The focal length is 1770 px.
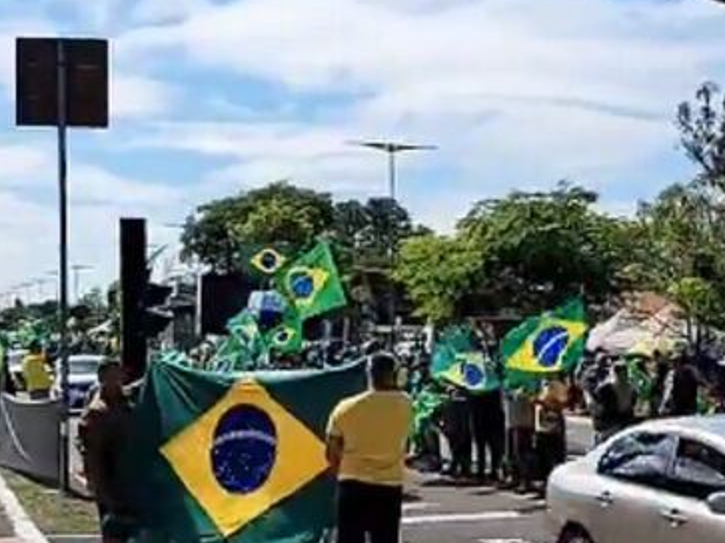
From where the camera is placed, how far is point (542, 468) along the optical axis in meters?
21.0

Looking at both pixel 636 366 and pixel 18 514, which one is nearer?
pixel 18 514

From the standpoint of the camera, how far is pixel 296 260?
78.8 ft

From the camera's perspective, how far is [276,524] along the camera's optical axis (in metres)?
12.1

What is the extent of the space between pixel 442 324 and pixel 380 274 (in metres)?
10.4

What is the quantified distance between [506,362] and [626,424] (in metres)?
1.97

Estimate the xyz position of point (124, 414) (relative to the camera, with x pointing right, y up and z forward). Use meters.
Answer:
(-1.57, -0.95, 11.95)

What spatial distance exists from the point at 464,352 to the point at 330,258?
2.10 meters

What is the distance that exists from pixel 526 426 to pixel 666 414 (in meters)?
1.71

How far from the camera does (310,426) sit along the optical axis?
1218 cm

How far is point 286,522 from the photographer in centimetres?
1213

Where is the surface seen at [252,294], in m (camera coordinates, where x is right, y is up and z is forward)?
(-1.80, -0.38, 29.62)

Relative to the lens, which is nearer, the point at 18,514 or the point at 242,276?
the point at 18,514

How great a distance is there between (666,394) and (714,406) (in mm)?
3145

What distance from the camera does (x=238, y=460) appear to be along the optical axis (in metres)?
12.2

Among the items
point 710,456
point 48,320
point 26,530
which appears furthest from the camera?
point 48,320

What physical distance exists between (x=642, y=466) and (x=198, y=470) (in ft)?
9.88

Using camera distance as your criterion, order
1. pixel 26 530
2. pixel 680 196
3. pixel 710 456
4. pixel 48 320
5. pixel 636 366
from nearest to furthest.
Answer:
pixel 710 456, pixel 26 530, pixel 636 366, pixel 680 196, pixel 48 320

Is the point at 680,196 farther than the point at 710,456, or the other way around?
the point at 680,196

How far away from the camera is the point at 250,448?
1218 cm

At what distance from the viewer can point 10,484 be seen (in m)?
21.0

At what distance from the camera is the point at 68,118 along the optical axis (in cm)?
1548

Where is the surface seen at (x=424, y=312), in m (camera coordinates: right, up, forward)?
(1.94, -1.28, 55.46)
